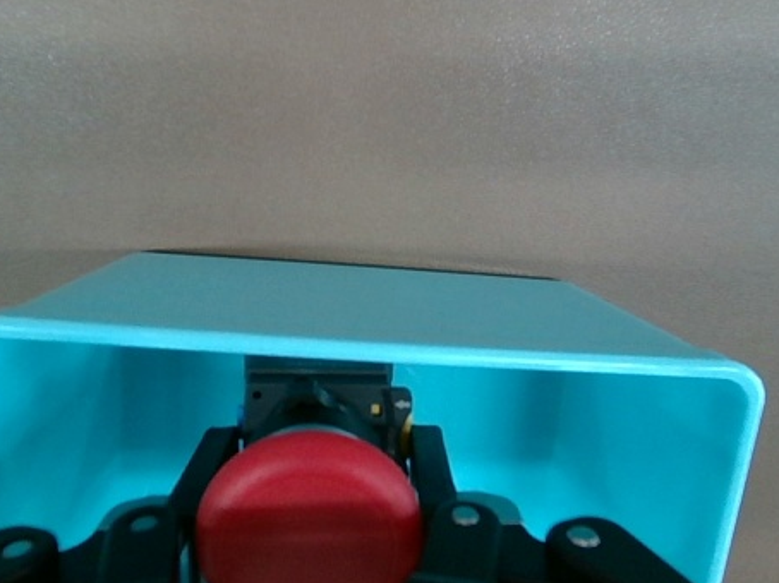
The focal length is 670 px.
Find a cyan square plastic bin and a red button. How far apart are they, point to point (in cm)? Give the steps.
Cyan square plastic bin: at (575, 410), depth ≈ 18.4 cm
Red button: at (309, 518), depth ≈ 11.0 cm
Difference across the image ≈ 6.8 cm
Depth difference = 18.4 - 11.0 = 7.4 cm
Distance = sqrt(difference across the image^2 + depth difference^2) = sqrt(6.8^2 + 7.4^2) = 10.0 cm
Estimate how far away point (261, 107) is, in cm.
17.2
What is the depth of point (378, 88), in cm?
17.2
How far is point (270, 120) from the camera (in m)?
0.172
